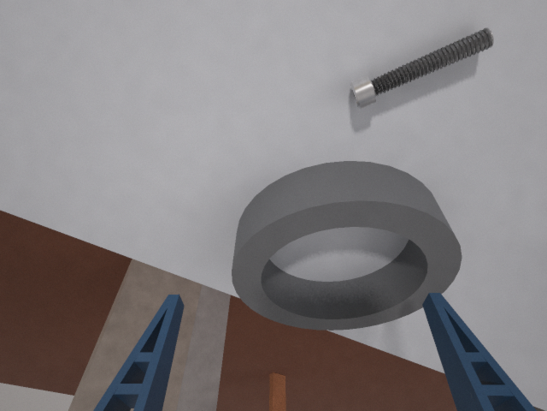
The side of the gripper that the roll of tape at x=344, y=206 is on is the right.
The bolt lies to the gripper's right.
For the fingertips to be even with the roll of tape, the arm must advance 1.9 centimetres.
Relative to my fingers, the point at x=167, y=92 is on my left.
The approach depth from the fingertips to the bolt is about 3.6 centimetres.
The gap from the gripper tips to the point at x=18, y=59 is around 12.6 centimetres.
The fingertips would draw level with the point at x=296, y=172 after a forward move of 4.2 centimetres.
